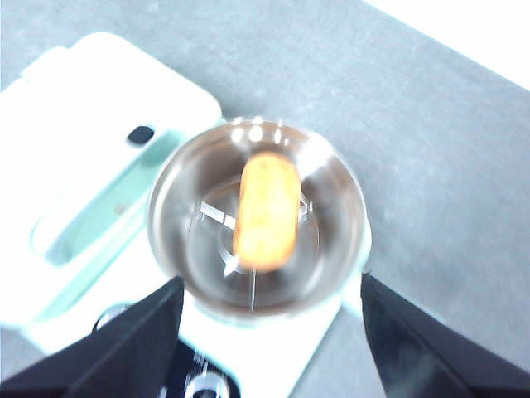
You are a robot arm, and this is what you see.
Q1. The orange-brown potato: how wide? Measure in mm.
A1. 42 millimetres

